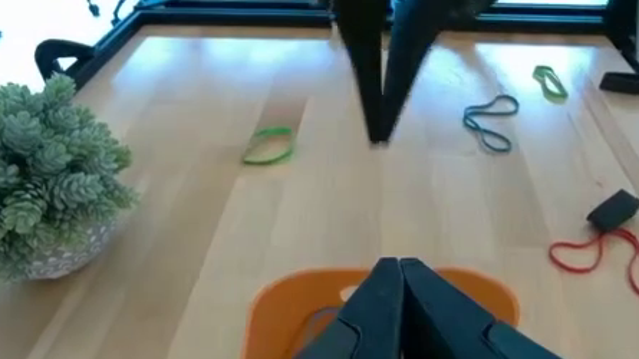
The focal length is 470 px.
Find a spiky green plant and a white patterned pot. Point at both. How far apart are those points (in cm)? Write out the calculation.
Spiky green plant: pixel (0, 175), depth ≈ 27.6 cm
White patterned pot: pixel (61, 262), depth ≈ 33.6 cm
Difference in the image plane ≈ 6.0 cm
Depth difference = 33.6 − 27.6 = 6.0 cm
Straight-line distance = √(difference in the image plane² + depth difference²) = √(6.0² + 6.0²) = 8.5 cm
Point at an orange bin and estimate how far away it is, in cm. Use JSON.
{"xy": [297, 305], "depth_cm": 25.4}
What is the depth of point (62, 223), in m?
0.304
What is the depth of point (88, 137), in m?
0.313
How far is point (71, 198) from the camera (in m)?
0.295
